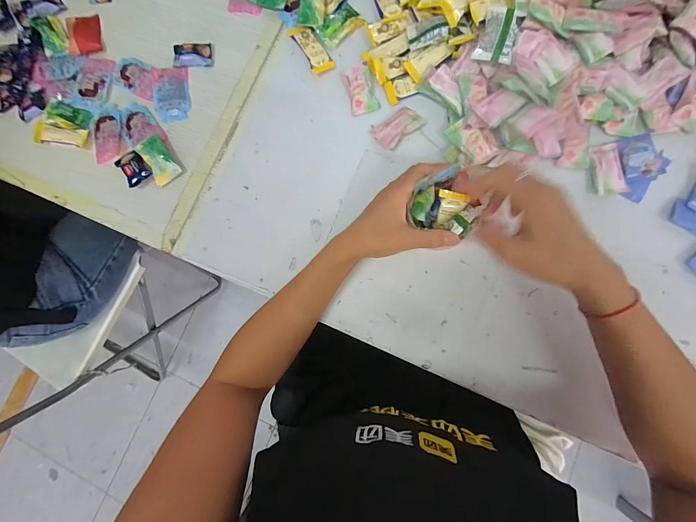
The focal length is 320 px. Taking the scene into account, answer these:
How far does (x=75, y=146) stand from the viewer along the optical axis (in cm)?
46.3

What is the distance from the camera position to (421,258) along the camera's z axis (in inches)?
15.45

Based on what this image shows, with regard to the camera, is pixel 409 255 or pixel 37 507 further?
pixel 37 507

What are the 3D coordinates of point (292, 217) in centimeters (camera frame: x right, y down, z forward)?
(-7.5, -5.9, 42.1)

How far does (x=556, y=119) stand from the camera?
0.379m

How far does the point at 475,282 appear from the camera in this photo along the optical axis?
38.5 centimetres

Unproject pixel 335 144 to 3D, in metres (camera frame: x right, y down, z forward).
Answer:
(-0.017, -0.158, 0.430)

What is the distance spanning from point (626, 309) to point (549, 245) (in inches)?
3.08

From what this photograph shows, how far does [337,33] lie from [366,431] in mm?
504

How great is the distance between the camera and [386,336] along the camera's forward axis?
15.11 inches

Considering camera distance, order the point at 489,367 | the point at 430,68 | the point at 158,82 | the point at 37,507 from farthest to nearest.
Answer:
the point at 37,507 → the point at 158,82 → the point at 430,68 → the point at 489,367

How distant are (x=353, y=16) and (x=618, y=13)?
0.321 metres

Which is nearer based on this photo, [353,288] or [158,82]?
[353,288]

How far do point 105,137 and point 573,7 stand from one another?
64.4 cm

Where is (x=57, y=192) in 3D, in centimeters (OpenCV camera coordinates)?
(-43.0, -10.1, 46.5)

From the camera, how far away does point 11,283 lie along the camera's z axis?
660mm

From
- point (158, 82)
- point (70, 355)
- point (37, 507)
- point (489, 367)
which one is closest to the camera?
point (489, 367)

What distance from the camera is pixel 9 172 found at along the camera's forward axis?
1.596 feet

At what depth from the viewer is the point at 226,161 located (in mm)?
441

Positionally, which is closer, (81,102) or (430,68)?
(430,68)

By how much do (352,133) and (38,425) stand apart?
1612 millimetres

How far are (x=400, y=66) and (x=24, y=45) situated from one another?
0.592 metres

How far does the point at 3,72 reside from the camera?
49.3 centimetres
